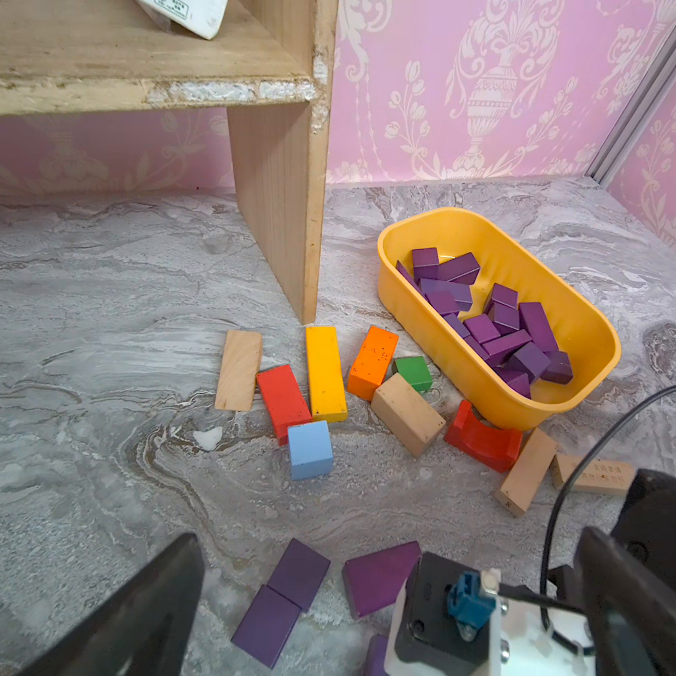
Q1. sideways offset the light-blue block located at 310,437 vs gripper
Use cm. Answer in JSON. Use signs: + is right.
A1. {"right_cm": -6.1}

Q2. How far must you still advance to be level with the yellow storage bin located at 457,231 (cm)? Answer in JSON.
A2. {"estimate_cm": 40.7}

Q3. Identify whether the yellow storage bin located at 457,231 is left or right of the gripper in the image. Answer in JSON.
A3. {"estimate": "right"}

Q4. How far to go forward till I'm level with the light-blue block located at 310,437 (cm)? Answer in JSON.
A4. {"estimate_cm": 16.0}

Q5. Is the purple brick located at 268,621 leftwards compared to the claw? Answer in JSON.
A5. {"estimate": true}

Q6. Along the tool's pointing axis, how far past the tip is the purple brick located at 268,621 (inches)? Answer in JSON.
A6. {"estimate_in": 2.7}

